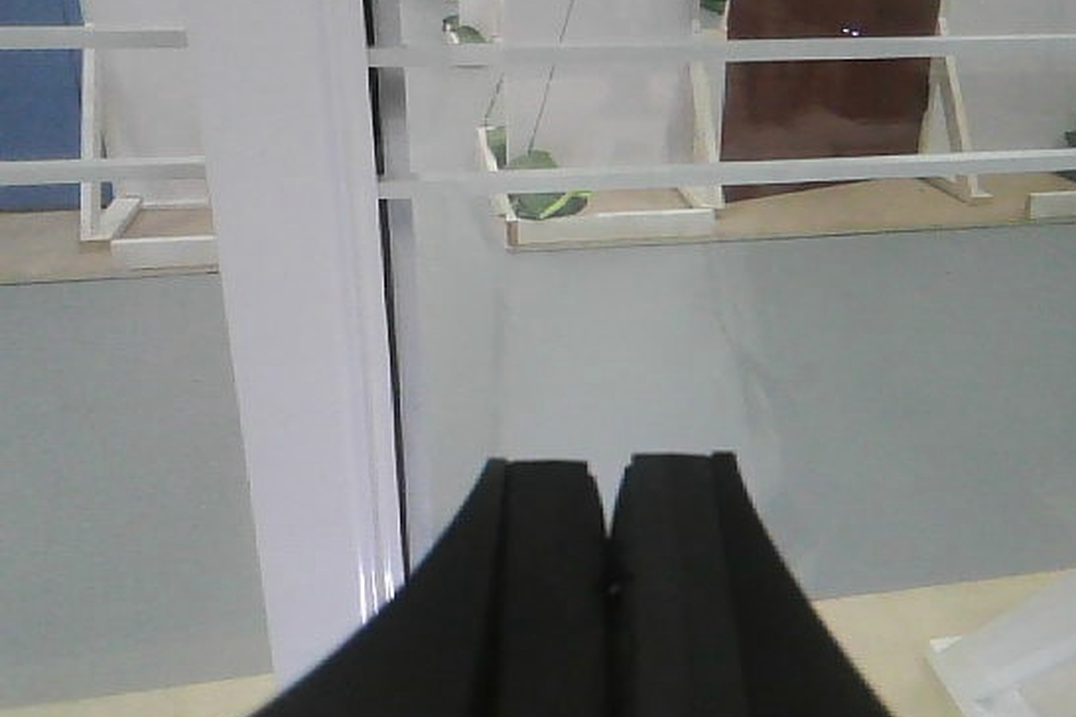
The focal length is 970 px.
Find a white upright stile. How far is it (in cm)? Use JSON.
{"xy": [298, 241], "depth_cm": 49.2}
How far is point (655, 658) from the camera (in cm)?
8.0
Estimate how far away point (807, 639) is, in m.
0.084
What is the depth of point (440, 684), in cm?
7.6
